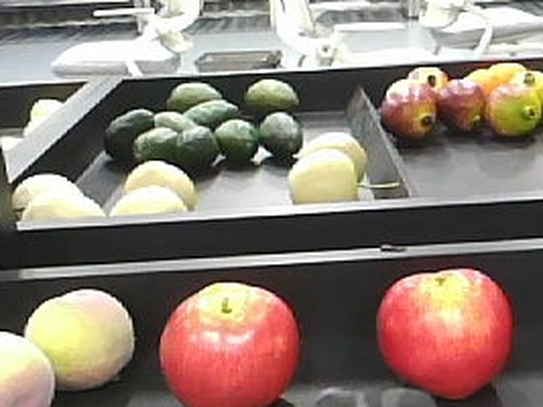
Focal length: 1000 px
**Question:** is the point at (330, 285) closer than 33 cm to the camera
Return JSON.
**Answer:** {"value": false}

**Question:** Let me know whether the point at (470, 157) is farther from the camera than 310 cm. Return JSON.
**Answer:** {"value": false}

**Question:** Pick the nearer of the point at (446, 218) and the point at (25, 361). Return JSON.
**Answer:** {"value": "point at (25, 361)"}

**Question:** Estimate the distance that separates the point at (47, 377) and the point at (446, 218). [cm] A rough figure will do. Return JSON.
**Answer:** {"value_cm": 38}

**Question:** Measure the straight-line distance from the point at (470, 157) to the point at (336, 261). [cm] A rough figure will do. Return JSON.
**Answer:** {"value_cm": 53}

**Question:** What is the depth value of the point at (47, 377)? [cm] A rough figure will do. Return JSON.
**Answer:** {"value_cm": 72}

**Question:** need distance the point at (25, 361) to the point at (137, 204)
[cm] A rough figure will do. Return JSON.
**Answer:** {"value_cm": 30}

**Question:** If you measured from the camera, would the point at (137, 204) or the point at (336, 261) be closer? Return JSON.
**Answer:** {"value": "point at (336, 261)"}

